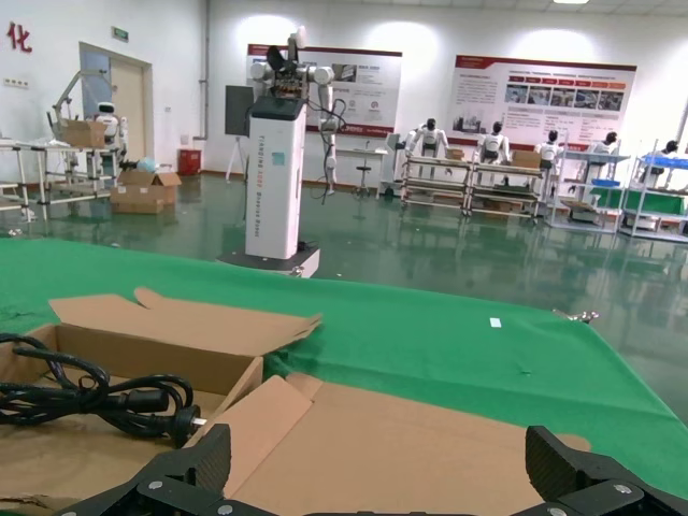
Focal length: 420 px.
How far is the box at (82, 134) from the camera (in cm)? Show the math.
Real size ~ 28.7 cm
Endpoints: (82, 147), (84, 121)
Size in the image = sqrt((84 - 82)**2 + (147 - 121)**2) = 26 px
Depth = focal length * real size / size in the image = 420 * 28.7 / 26 = 463.6 cm
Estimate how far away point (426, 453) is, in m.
0.383
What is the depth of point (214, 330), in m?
0.557
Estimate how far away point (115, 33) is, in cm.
535.3
